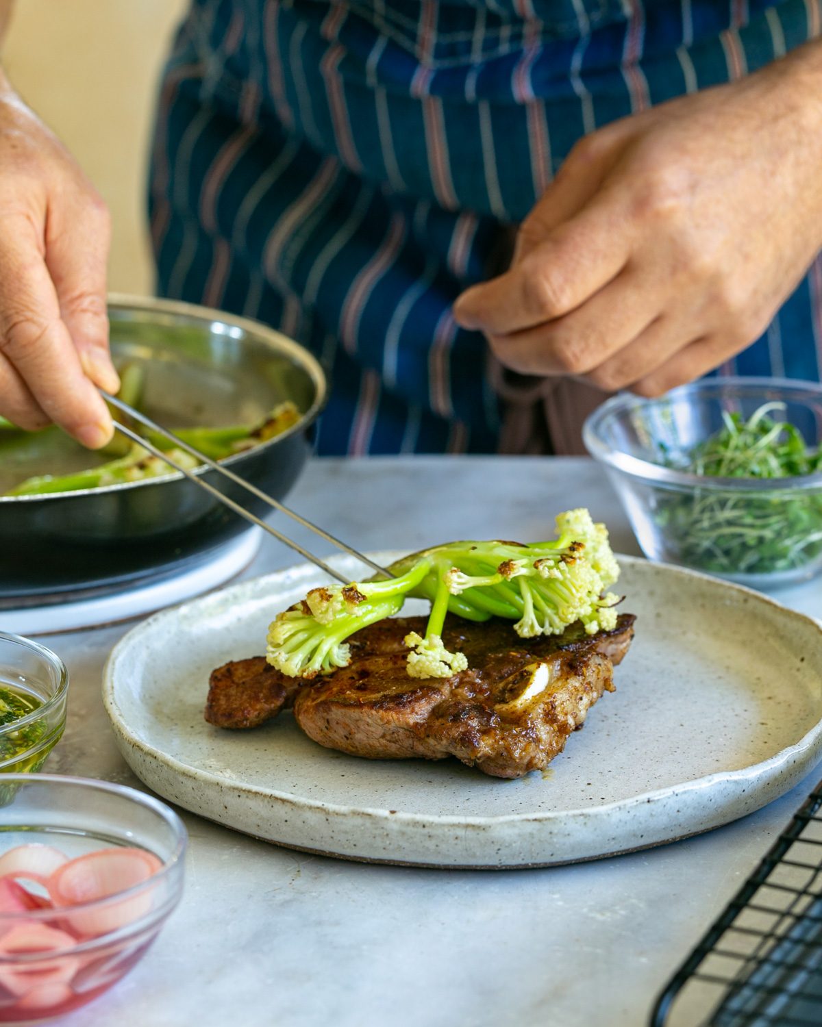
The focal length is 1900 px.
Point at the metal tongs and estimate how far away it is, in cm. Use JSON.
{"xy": [242, 485], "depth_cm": 77.9}
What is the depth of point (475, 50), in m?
0.971
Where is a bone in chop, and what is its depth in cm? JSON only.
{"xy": [437, 712], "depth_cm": 66.1}
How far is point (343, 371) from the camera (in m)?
1.129
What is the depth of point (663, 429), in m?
0.948
